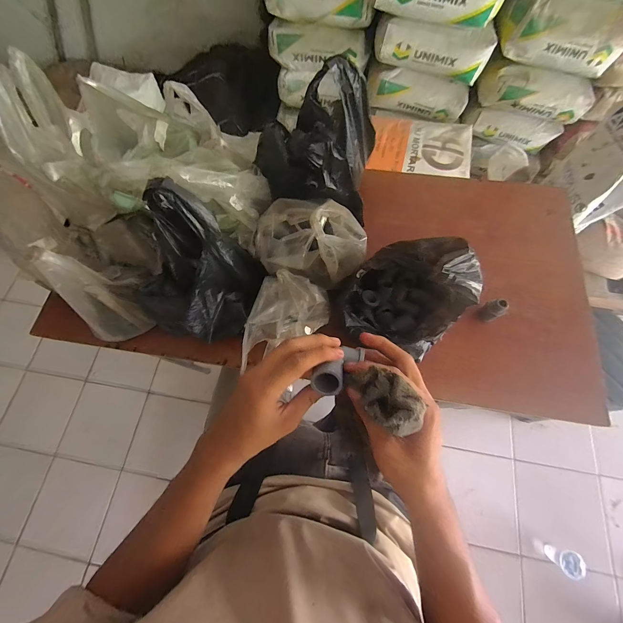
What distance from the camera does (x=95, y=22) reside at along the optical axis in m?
1.50

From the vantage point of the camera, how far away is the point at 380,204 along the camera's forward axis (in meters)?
0.61

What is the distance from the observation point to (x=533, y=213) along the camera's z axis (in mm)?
574

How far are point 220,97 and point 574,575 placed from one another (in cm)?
213.7

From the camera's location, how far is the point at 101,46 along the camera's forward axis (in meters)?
1.59

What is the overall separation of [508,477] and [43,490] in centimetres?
177.2

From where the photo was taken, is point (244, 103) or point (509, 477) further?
point (244, 103)

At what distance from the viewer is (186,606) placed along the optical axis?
0.774ft

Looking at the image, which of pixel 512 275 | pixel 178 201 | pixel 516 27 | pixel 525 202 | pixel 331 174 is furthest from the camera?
pixel 516 27

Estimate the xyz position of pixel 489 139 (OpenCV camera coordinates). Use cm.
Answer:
(70.3, -67.9, 110.2)

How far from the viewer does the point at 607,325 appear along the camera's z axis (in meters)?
0.75

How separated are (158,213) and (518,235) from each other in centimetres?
63.7

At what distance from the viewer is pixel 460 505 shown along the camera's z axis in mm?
1056

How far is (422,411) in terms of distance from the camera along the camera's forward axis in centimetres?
23.3

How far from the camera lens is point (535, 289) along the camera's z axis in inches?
20.25

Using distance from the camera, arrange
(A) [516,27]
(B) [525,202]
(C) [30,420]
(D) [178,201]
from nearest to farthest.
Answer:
(D) [178,201], (B) [525,202], (A) [516,27], (C) [30,420]

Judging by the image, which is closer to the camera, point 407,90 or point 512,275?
point 512,275

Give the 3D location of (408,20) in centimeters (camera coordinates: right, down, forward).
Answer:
(27.9, -83.4, 80.2)

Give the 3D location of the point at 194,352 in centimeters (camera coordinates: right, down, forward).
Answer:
(-21.3, 7.6, 51.1)

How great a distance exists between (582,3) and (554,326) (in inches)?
36.96

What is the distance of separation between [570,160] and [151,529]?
4.236 ft

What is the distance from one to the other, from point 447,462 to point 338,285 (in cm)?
103.7

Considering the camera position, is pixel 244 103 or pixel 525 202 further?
pixel 244 103
